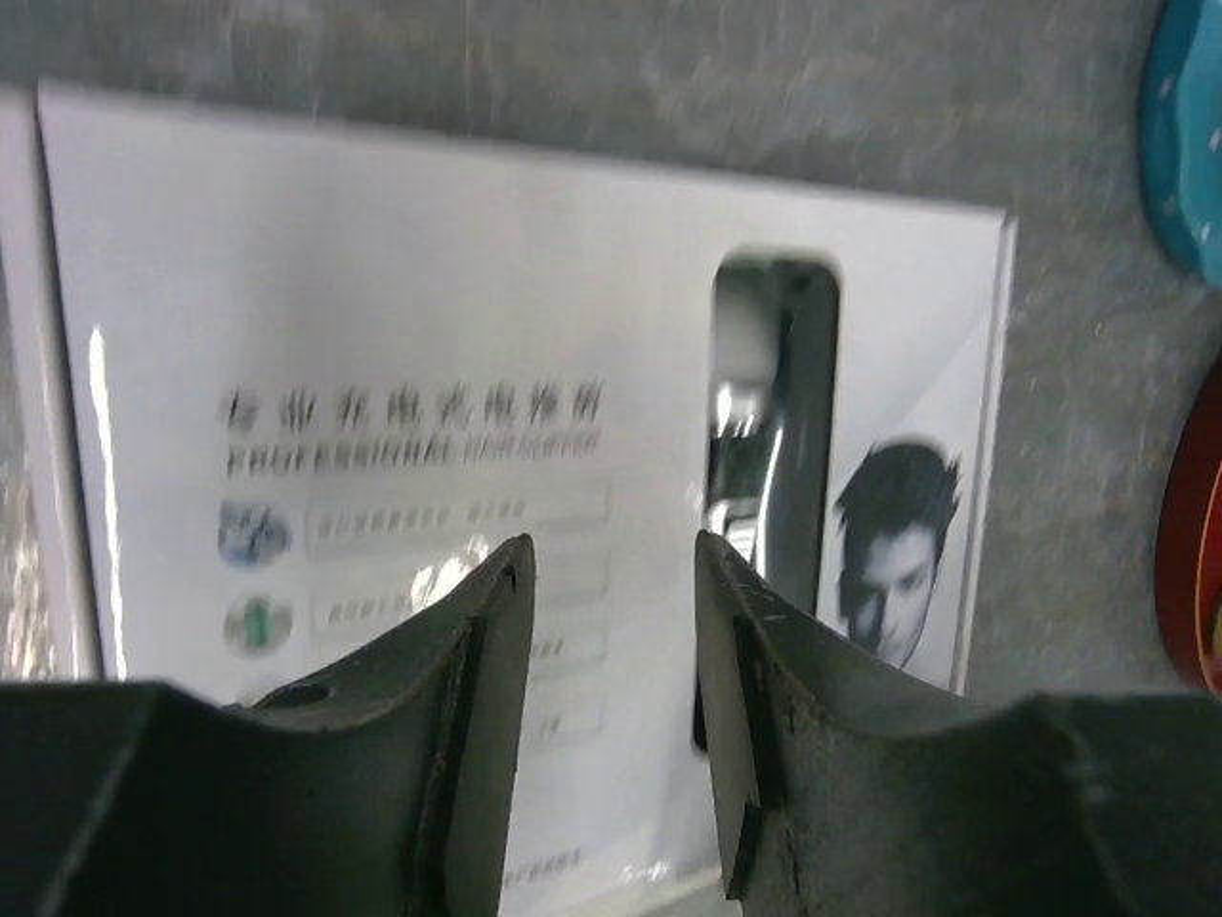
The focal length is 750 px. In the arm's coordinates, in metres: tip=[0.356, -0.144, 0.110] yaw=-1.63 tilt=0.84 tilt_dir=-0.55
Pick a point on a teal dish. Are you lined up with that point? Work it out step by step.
Teal dish: at (1180, 90)
Where the gripper would land, going straight down: (539, 514)
Gap right in the image ≈ 0.341 m
Gap up in the image ≈ 0.155 m
Image right, in the arm's axes = (cos(yaw), sin(yaw)) = (cos(-1.63), sin(-1.63)) = (-0.059, -0.998)
Image up, in the arm's axes = (-sin(yaw), cos(yaw)) = (0.998, -0.059)
Move = gap right * image right + gap up * image up = 0.341 * (-0.059, -0.998) + 0.155 * (0.998, -0.059) = (0.135, -0.349) m
Goal = tip + move = (0.356, -0.144) + (0.135, -0.349) = (0.491, -0.493) m
Length of the move = sqrt(0.135^2 + (-0.349)^2) = 0.374 m
Lined up (within 0.02 m)? 0.374 >= 0.02, so no
